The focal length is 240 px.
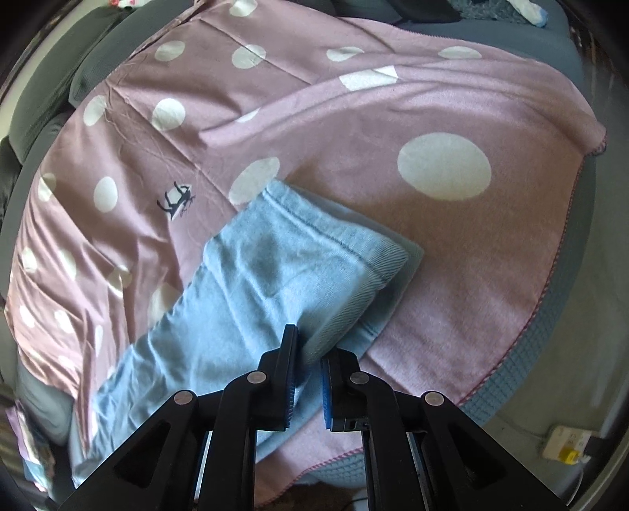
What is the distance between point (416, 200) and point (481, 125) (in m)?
0.100

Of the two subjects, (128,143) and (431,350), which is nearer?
(431,350)

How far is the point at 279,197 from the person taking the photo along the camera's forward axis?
0.186 m

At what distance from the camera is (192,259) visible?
0.243 m

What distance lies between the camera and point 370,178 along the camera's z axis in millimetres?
164

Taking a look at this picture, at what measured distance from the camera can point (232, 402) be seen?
0.209 feet

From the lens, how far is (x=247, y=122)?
30.1cm

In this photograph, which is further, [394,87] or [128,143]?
[128,143]

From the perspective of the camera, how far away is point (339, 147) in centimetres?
19.4

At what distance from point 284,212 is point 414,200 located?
94mm

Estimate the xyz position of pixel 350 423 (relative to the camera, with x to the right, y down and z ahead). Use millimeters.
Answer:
(12, 50, 67)

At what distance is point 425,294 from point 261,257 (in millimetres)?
111

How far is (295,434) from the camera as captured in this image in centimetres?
13.4

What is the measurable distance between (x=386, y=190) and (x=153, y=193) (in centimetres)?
38.4

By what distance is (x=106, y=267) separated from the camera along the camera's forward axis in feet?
1.079

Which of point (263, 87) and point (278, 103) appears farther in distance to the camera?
point (263, 87)

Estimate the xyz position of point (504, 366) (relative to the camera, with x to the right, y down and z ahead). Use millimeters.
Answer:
(102, 52, 91)
